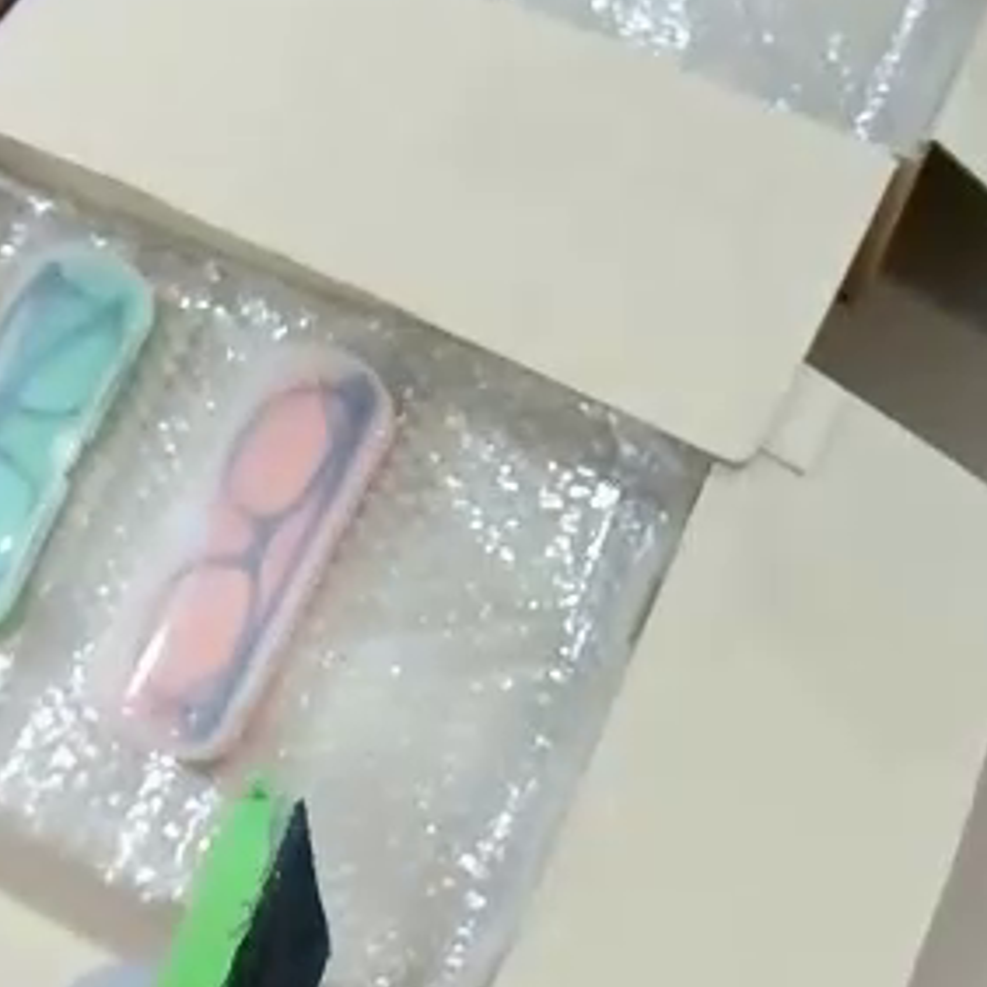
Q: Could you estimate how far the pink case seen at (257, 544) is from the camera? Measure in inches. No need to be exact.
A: 19
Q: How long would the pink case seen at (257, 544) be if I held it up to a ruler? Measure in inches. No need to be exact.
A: 6
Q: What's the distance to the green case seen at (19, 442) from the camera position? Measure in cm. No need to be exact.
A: 45
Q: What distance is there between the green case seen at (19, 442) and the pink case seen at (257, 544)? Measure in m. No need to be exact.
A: 0.10
